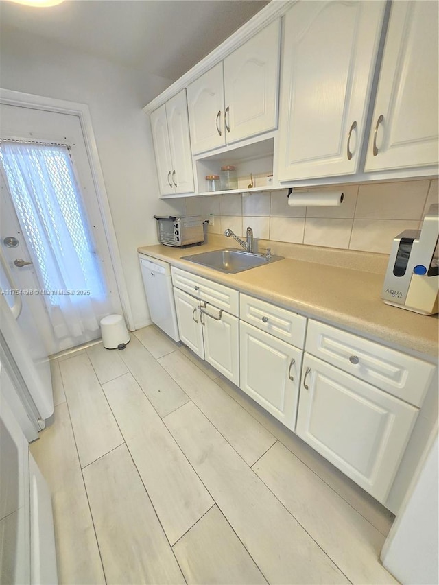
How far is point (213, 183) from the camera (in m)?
1.785
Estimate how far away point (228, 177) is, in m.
1.815
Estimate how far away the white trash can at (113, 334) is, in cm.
214.5
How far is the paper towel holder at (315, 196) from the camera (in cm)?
121.8
